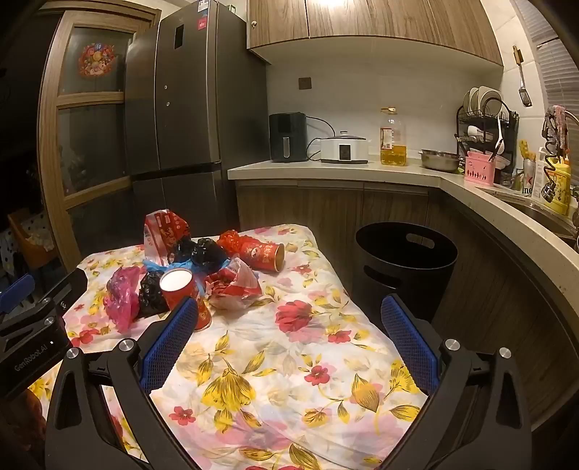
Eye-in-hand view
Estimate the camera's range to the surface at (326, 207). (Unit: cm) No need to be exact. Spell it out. Ninety-eight centimetres
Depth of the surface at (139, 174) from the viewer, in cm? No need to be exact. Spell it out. One hundred nine centimetres
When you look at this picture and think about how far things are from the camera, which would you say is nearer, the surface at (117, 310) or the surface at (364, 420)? The surface at (364, 420)
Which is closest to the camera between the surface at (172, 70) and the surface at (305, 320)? The surface at (305, 320)
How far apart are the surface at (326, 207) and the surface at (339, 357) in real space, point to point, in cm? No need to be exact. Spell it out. Seventy-eight centimetres
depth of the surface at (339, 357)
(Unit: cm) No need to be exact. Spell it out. Twenty-six centimetres
